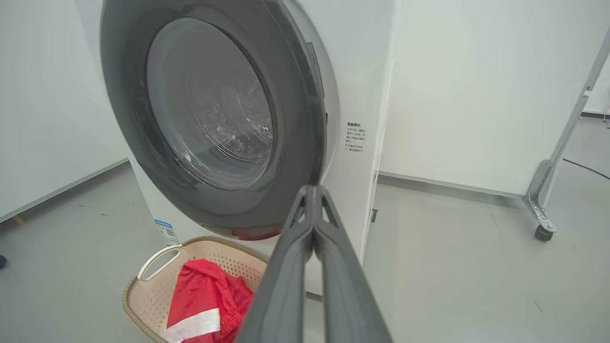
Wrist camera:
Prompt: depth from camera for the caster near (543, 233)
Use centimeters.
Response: It's about 71.9 cm away.

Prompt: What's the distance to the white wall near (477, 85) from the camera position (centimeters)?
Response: Looks like 72.5 cm.

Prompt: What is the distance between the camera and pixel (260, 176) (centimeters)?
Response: Roughly 41.2 cm.

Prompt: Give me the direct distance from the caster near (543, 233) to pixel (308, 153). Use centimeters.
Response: Around 88.5 cm, point to point.

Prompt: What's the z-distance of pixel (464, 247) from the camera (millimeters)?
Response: Somewhere near 719 mm.

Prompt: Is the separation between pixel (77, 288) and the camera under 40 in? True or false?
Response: True.

